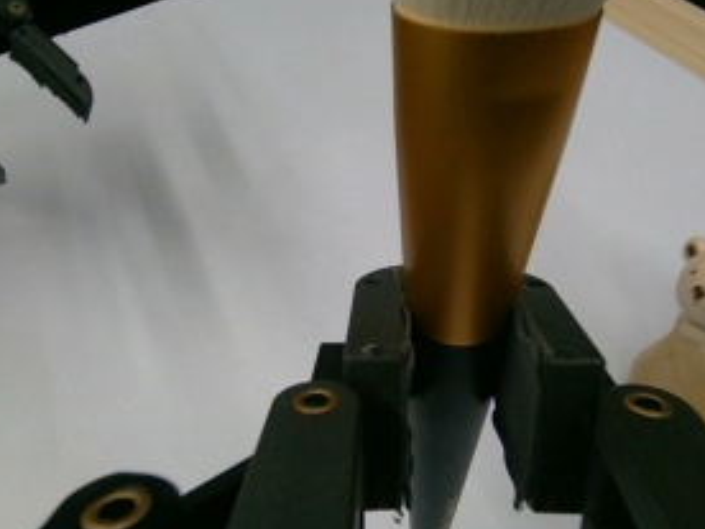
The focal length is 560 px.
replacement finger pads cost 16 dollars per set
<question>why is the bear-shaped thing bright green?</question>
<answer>It isn't green, it's beige.</answer>
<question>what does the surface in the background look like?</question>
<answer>It's a plain, smooth white or pale grey surface with some soft shadows on it.</answer>
<question>Depth check: which is nearer the camera, the spot at pixel (420, 261) or the spot at pixel (21, 272)?</question>
<answer>the spot at pixel (420, 261)</answer>
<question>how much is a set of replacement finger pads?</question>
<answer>A set costs 16 dollars.</answer>
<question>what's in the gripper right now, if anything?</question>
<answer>It's holding a brush with a copper-coloured ferrule, pale bristles and a dark handle.</answer>
<question>Give me the range from the camera to the brush at (484, 157). Answer in mm.</question>
<answer>60mm</answer>
